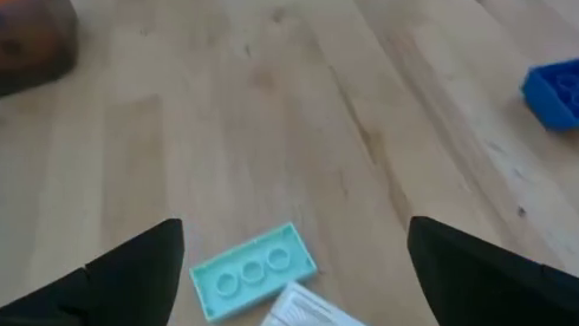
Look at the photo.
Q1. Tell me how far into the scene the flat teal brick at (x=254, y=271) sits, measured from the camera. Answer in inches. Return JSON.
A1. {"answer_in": 8.2}

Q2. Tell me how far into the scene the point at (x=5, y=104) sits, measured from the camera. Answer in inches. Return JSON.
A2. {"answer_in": 12.7}

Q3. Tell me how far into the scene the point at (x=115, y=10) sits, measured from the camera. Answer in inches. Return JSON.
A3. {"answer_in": 15.4}

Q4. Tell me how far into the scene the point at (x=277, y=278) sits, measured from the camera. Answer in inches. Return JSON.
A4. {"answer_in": 8.0}

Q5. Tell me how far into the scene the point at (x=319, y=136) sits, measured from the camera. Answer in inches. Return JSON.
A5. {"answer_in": 10.6}

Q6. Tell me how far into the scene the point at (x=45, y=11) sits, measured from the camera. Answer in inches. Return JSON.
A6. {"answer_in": 12.0}

